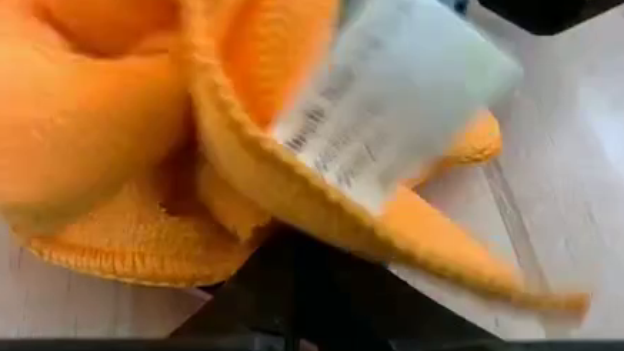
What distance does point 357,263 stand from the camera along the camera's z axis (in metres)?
0.083

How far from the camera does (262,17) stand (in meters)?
0.079

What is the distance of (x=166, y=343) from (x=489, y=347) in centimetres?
2.5

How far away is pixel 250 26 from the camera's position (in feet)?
0.260

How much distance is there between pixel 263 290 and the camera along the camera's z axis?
0.233 feet

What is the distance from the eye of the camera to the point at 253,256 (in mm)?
82

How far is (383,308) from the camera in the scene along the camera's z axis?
67mm

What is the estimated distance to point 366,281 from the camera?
7.6 cm

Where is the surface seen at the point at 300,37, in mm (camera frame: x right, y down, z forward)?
(-2, -24, 79)

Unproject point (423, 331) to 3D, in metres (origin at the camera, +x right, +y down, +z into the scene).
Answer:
(0.014, 0.020, 0.061)

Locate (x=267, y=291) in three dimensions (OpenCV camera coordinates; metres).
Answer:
(-0.007, 0.018, 0.070)

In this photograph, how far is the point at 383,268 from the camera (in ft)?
0.266

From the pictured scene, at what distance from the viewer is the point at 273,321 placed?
2.42 inches
